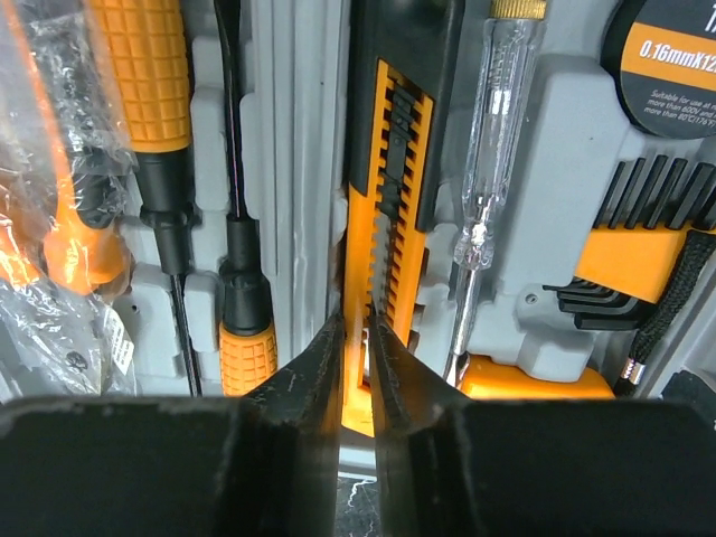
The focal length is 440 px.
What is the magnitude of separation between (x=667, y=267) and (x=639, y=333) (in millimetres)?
27

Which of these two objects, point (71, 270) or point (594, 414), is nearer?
point (594, 414)

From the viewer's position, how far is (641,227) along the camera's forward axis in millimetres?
137

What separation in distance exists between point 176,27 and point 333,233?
0.07 meters

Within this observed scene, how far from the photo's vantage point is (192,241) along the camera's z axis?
0.15 m

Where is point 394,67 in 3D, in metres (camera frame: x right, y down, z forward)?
(0.008, -0.052, 0.110)

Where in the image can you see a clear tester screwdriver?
[492, 134]

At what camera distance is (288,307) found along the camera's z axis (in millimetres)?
143

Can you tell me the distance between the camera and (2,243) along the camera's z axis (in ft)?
0.44

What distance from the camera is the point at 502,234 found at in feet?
0.46

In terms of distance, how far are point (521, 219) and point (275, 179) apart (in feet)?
0.24

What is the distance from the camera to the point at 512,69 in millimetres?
108

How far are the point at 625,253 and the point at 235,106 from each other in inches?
5.02

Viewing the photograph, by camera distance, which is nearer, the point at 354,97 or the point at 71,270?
the point at 354,97

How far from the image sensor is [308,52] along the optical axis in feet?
0.35

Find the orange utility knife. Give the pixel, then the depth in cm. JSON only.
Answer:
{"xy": [386, 147], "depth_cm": 12.4}

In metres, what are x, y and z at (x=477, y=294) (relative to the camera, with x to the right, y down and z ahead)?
(0.039, 0.007, 0.149)

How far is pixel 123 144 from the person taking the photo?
11.6cm

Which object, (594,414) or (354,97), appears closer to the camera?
(594,414)
